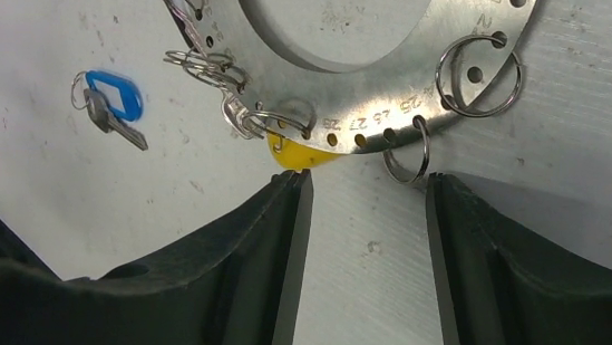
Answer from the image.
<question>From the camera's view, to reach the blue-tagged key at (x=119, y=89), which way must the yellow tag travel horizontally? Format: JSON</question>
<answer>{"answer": "left"}</answer>
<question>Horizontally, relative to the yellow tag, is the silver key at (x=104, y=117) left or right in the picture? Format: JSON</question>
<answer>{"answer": "left"}</answer>
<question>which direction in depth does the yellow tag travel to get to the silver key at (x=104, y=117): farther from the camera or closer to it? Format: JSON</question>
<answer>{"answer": "farther"}</answer>
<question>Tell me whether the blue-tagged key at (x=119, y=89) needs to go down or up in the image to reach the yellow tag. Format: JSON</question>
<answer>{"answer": "down"}</answer>
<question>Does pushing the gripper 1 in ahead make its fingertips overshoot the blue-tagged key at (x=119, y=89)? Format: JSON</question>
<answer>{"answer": false}</answer>
